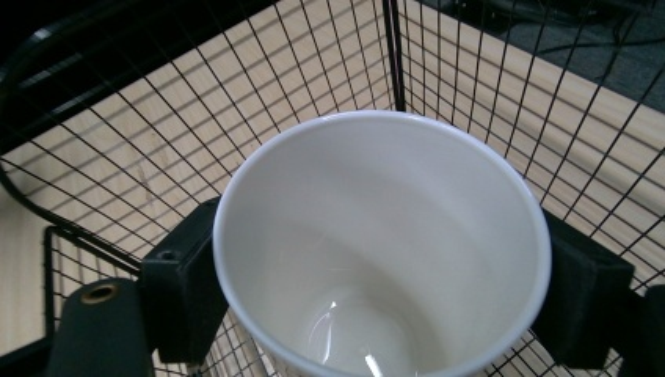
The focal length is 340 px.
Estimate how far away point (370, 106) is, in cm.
29.7
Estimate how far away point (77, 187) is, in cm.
33.1
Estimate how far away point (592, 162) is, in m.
0.224
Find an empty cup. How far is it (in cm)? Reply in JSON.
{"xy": [385, 252], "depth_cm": 11.1}
